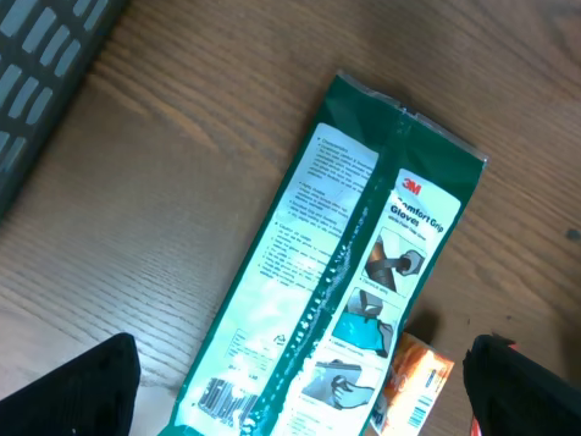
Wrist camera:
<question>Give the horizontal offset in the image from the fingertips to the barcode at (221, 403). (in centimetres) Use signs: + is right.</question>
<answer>-5.5</answer>
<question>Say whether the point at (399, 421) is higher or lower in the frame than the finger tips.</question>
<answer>lower</answer>
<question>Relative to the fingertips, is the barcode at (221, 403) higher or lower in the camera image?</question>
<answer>lower</answer>
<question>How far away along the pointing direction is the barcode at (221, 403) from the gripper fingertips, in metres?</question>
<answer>0.122</answer>
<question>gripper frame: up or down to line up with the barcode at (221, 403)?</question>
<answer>down</answer>
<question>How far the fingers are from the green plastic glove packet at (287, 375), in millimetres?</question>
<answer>201</answer>
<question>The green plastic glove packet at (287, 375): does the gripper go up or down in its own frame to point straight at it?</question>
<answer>down</answer>
